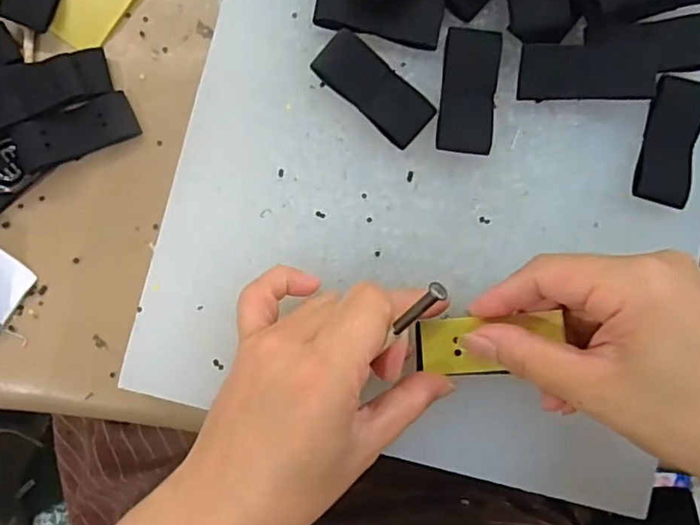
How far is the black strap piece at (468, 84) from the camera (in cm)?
27.8
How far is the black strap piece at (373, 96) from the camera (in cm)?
27.8
